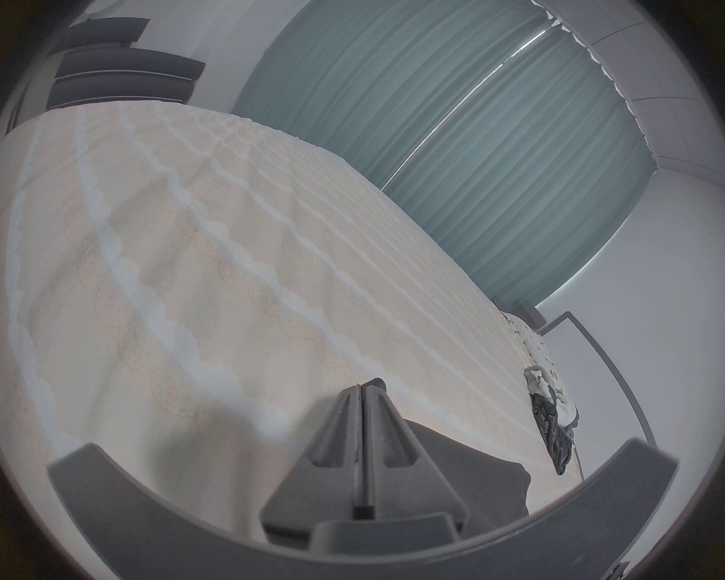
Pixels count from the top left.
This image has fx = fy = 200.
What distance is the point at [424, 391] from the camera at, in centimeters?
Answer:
17.1
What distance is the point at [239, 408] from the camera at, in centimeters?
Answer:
7.3
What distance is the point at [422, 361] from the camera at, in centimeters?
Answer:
20.2
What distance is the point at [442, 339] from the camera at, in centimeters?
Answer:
27.1
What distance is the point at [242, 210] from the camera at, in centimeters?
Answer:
16.2
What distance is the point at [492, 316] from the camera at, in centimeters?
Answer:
78.7
